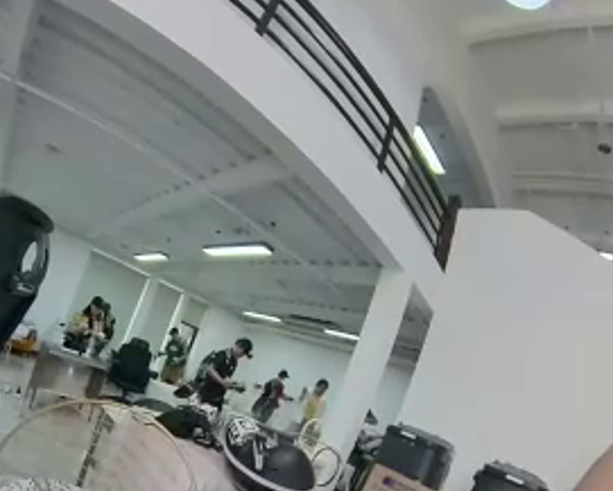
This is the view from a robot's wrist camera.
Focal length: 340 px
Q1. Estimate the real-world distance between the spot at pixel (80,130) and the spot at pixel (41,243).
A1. Approx. 2.95m.

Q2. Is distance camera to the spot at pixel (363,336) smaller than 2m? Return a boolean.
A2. False

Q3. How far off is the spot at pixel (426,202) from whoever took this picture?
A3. Approx. 4.29m.

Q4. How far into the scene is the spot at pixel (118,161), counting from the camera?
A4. Approx. 3.33m.

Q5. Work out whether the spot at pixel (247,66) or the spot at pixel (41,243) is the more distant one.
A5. The spot at pixel (247,66).

